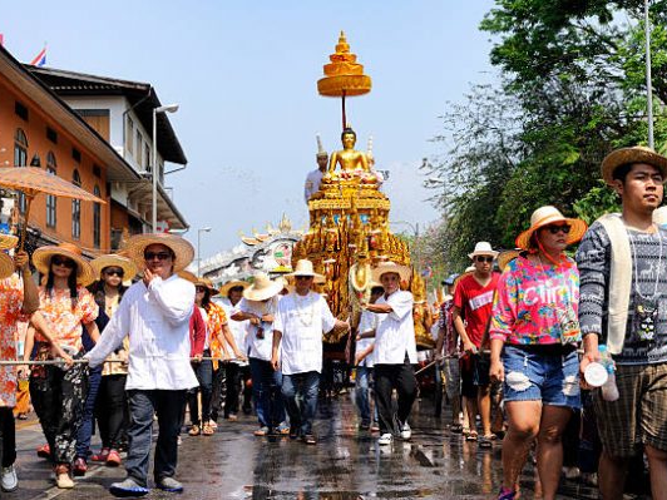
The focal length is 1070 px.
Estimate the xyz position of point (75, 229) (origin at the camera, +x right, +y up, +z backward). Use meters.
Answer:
(-8.05, 0.63, -33.43)

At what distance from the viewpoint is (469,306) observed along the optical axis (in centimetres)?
1166

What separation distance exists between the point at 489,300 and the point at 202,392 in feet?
13.4

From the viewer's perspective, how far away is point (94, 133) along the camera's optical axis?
29914 millimetres

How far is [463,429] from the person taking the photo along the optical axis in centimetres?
1246

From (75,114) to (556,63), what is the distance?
510 inches

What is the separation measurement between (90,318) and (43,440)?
3.89 metres

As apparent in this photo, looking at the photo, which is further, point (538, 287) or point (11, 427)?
point (11, 427)

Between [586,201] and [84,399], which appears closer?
[84,399]

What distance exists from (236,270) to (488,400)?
59.5 m

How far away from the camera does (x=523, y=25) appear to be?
29466mm

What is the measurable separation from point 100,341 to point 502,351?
129 inches

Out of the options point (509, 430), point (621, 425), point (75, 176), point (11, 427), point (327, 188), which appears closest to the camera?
point (621, 425)

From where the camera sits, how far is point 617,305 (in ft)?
18.7

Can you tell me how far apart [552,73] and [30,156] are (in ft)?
46.9

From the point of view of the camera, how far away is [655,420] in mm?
5576

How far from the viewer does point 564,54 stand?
2885cm

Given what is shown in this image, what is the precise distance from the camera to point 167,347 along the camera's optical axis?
844 cm

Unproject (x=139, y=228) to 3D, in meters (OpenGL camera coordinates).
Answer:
(-8.64, 0.95, -47.72)

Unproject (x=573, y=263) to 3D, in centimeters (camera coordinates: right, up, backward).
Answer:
(161, -9, -717)

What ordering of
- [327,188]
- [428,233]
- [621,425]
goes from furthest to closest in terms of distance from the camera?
[428,233] > [327,188] > [621,425]

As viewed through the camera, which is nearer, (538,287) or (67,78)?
(538,287)

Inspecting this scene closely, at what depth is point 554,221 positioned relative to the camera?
6.93 meters
